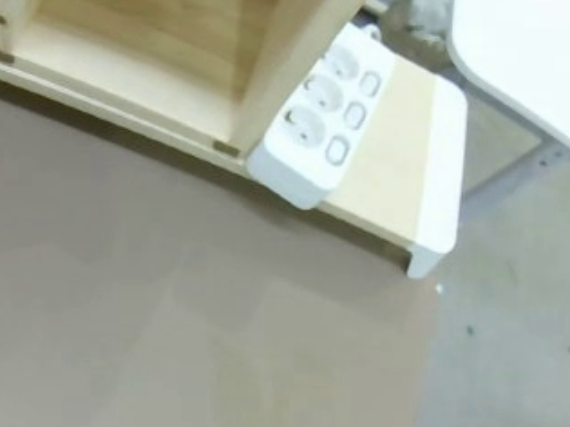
What's the camera's distance to pixel (523,294)? Measure in mm. Number only.
=> 1887
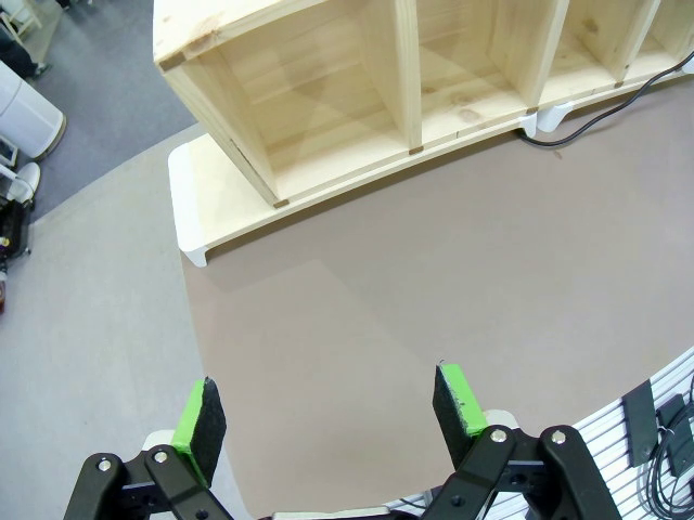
What's the camera's distance to pixel (566,187)? Measure in mm. Number only.
=> 508
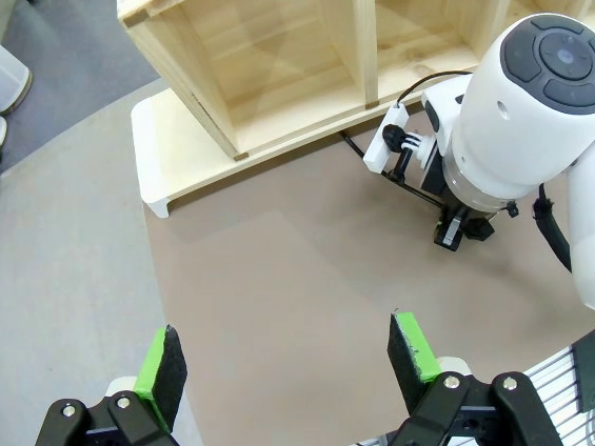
What's the camera's distance to pixel (141,335)? Measure in mm. Number only.
=> 1415
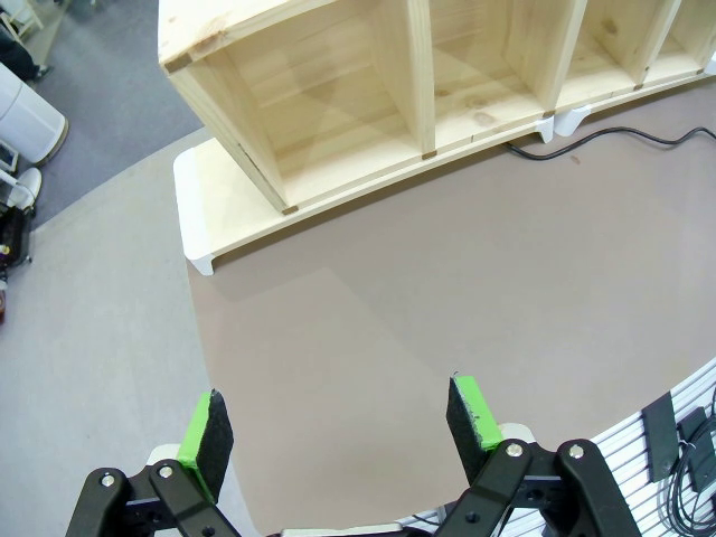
What's the camera's distance to pixel (366,429)? Measure in mm. Number only.
=> 475
